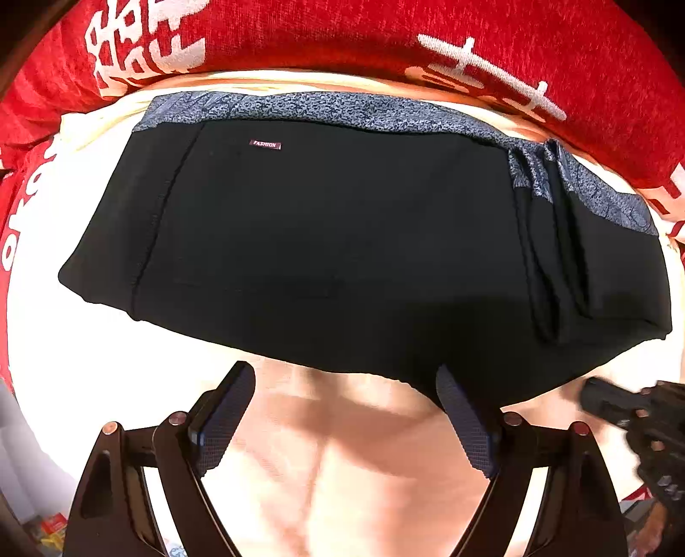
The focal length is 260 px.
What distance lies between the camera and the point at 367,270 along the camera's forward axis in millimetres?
191

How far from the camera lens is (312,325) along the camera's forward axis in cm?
17.9

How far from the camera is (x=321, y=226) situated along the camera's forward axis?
19.6cm

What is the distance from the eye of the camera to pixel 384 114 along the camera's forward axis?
0.24 meters

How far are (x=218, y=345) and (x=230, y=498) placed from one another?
12.7 centimetres

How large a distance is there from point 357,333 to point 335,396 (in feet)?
0.15

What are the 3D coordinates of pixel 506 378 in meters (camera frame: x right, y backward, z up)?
(0.131, -0.177, -0.070)

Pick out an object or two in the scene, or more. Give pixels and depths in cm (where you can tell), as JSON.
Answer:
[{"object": "red cloth", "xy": [342, 38]}, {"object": "black pants", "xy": [342, 239], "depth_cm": 19.6}]

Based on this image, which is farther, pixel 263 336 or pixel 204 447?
pixel 263 336

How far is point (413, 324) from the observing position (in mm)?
183

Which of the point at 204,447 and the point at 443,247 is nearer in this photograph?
the point at 204,447

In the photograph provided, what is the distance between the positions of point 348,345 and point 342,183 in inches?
5.18

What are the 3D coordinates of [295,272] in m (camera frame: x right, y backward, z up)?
(-0.034, -0.187, 0.013)

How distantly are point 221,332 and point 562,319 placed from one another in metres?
0.28

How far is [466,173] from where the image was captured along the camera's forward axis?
0.732ft

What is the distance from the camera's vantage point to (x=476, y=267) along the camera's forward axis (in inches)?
7.70

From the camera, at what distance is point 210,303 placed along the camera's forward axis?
17.5 centimetres
